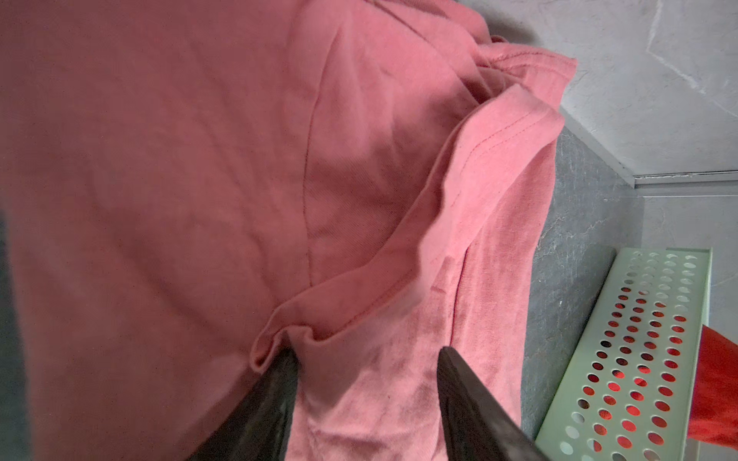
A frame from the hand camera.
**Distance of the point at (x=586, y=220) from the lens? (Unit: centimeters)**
Depth: 29.2 cm.

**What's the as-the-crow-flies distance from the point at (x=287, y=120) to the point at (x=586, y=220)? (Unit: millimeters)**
Close to 341 mm.

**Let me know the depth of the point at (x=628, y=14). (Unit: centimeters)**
16.6 cm from the camera.

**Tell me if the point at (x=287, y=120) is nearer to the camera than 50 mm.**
no

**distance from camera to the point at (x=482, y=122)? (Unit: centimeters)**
12.6 cm, roughly.

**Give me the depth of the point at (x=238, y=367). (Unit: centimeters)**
Looks like 9.1 cm.

